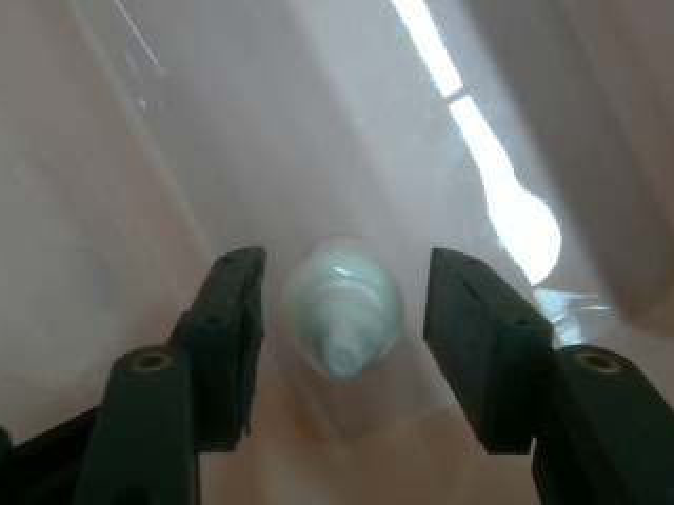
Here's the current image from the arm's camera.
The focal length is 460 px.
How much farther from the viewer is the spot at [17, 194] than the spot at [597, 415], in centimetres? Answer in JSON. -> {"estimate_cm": 10.8}
